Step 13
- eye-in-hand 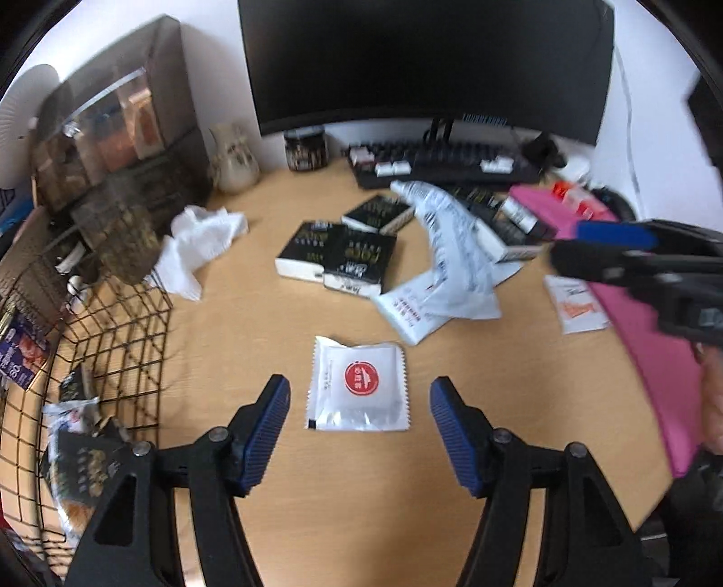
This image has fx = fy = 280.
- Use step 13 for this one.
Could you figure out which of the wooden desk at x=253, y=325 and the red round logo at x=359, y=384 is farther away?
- the wooden desk
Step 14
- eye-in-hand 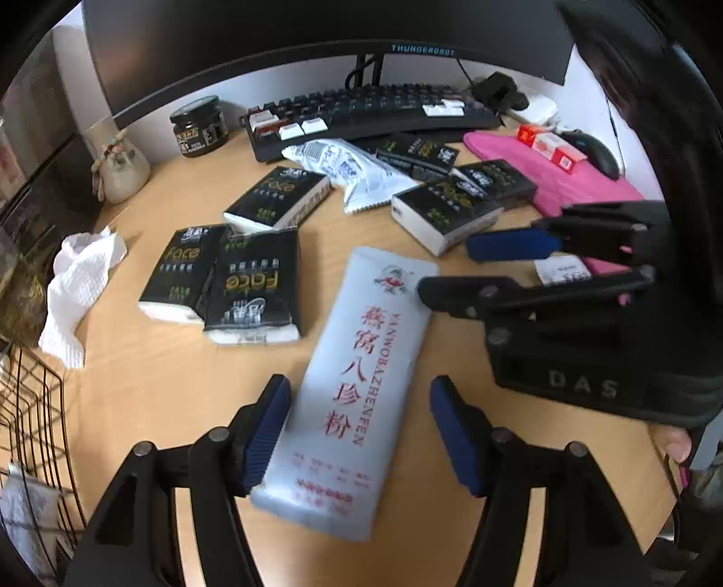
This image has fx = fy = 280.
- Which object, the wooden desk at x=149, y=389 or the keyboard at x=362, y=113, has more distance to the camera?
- the keyboard
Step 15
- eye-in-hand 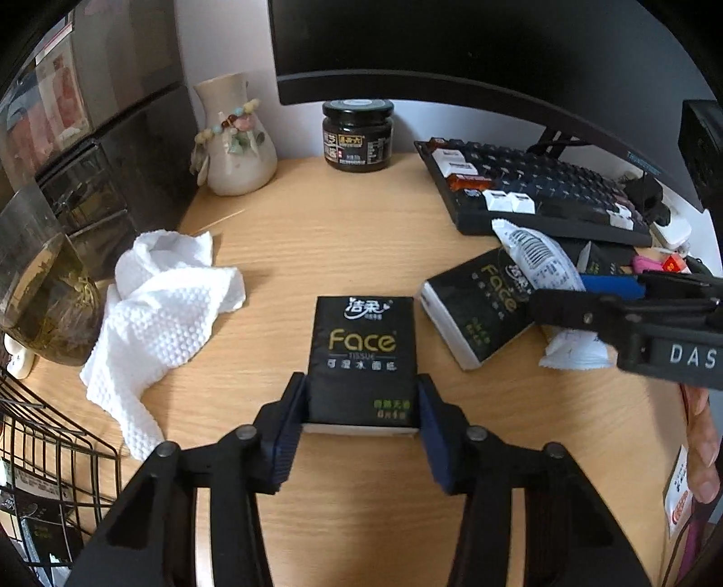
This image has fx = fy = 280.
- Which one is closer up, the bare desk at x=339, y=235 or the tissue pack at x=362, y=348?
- the tissue pack
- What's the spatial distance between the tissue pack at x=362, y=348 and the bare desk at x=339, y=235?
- 3.9 inches
